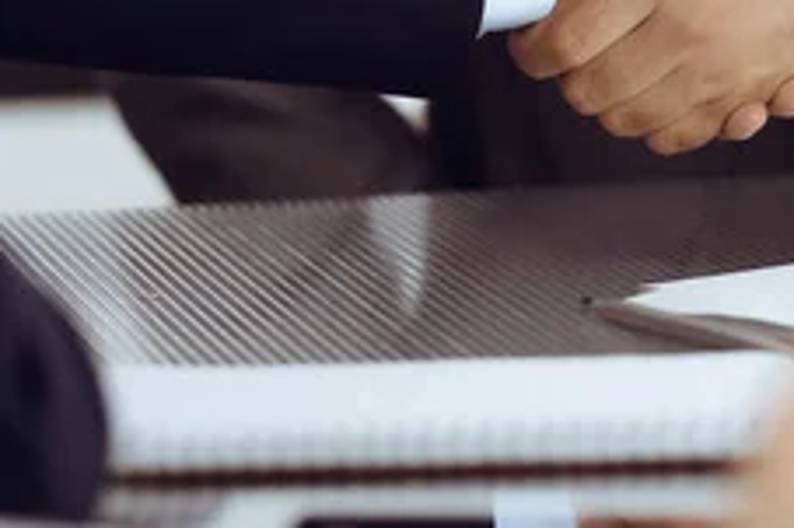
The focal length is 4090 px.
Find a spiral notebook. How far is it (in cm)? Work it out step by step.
Location: (442, 417)
Opposite edges: (113, 424), (792, 389)
Size in pixels = √((792 - 113)² + (424 - 389)²) = 680 px
Actual size ≈ 17.3 cm
Depth = focal length · actual size / size in pixels = 4090 · 17.3 / 680 = 104.1 cm
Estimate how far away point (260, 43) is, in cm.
141.8
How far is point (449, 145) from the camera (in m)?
1.83
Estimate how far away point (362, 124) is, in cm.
179.2
